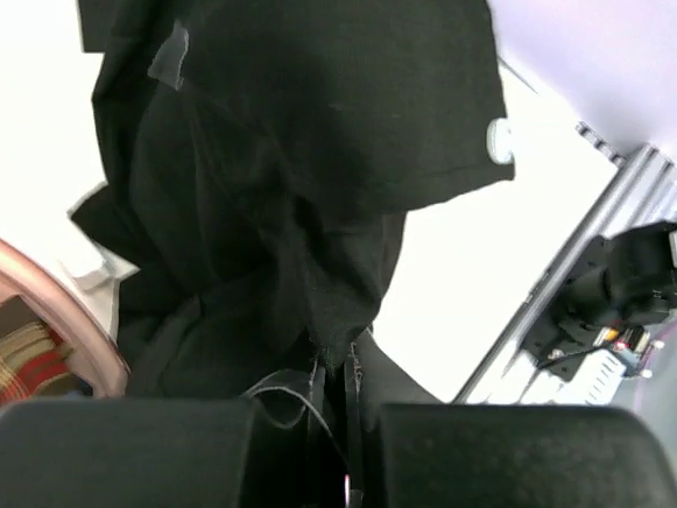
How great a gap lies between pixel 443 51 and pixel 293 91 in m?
0.034

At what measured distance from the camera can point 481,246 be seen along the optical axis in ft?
1.776

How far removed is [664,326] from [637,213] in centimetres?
15.9

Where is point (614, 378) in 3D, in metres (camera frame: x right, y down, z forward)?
(0.321, 0.144, 0.516)

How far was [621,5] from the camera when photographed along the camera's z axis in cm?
58.8

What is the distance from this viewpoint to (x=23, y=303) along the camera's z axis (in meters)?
0.331

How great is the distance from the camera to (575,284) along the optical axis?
52.0 centimetres

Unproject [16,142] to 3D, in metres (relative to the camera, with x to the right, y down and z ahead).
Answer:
(-0.316, -0.109, 0.449)

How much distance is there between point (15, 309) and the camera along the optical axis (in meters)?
0.326

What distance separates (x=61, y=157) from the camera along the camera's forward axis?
46.4cm

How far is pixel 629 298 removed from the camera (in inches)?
16.77

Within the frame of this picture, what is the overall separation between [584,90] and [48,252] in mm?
742

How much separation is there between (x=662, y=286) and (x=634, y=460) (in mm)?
457

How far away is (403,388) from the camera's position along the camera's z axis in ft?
0.277

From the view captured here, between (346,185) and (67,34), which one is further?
(67,34)

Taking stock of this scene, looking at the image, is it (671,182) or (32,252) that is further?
(671,182)

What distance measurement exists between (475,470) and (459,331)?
1.572ft

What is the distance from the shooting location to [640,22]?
0.586 meters

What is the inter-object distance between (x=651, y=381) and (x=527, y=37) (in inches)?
20.48

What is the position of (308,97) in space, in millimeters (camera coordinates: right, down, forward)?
(-6, -31, 89)

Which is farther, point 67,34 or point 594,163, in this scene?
point 594,163

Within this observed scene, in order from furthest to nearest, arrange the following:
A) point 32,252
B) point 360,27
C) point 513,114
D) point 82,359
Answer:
point 513,114 → point 32,252 → point 82,359 → point 360,27

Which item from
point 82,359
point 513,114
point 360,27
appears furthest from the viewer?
point 513,114
